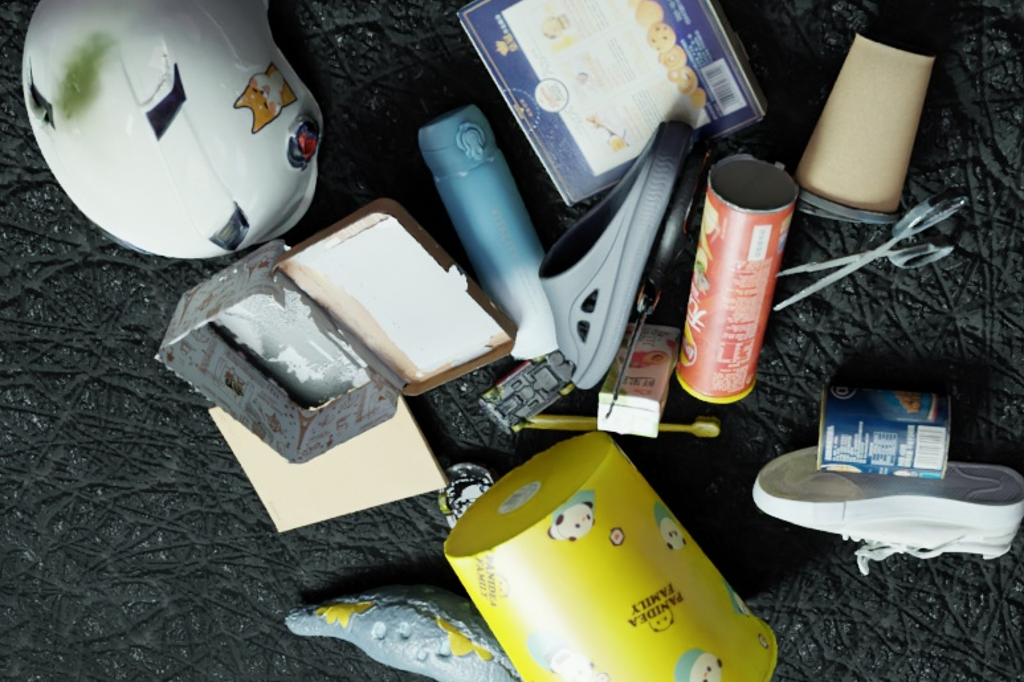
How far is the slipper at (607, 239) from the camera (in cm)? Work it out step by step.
Edges: (678, 120), (578, 389)
Physical size parallel to the image plane ≈ 23.1 cm
Apparent size = √((678 − 578)² + (389 − 120)²) = 287 px
Focal length ≈ 1220 px
Distance from the camera = focal length × physical size ÷ apparent size = 1220 × 23.1 ÷ 287 = 98.2 cm
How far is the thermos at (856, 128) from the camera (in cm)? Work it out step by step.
Edges: (882, 43), (840, 218)
Physical size parallel to the image plane ≈ 13.8 cm
Apparent size = √((882 − 840)² + (218 − 43)²) = 180 px
Distance from the camera = focal length × physical size ÷ apparent size = 1220 × 13.8 ÷ 180 = 93.5 cm
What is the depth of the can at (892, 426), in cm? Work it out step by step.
Edges: (819, 426), (949, 437)
Physical size parallel to the image plane ≈ 11.3 cm
Apparent size = √((949 − 819)² + (437 − 426)²) = 130 px
Distance from the camera = focal length × physical size ÷ apparent size = 1220 × 11.3 ÷ 130 = 106.0 cm
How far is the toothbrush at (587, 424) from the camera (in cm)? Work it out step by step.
Edges: (520, 425), (720, 427)
Physical size parallel to the image plane ≈ 18.7 cm
Apparent size = √((720 − 520)² + (427 − 425)²) = 200 px
Distance from the camera = focal length × physical size ÷ apparent size = 1220 × 18.7 ÷ 200 = 114.1 cm
